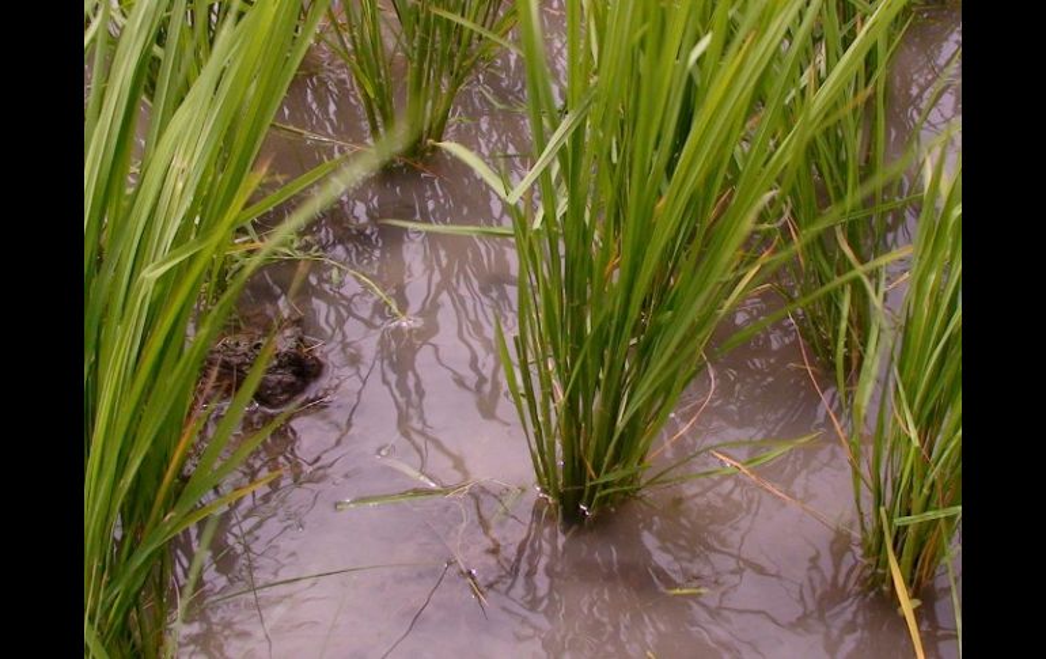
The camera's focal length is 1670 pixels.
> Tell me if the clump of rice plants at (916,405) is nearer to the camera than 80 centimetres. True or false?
false
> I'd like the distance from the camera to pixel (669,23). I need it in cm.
~147 centimetres
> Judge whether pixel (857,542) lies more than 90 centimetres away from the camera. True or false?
true
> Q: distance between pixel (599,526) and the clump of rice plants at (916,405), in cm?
~36 centimetres
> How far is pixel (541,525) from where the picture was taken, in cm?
~177 centimetres
